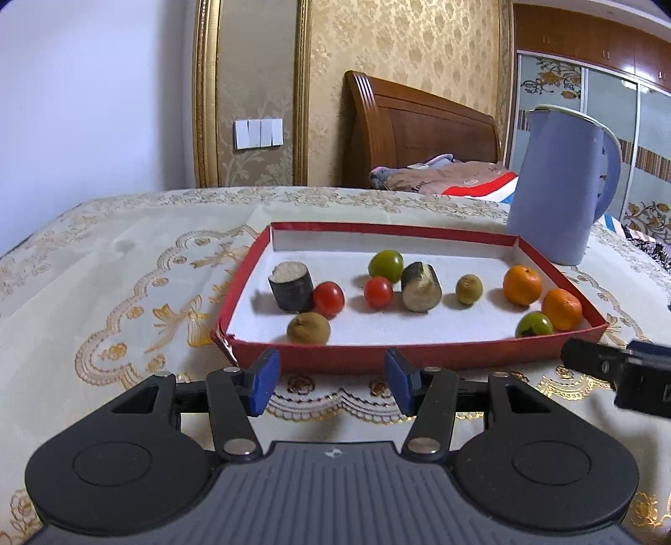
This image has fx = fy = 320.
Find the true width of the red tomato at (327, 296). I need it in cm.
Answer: 2.5
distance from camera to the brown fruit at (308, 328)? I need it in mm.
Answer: 208
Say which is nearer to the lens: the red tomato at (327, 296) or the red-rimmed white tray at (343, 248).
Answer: red tomato
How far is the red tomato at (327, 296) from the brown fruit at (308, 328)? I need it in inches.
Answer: 1.9
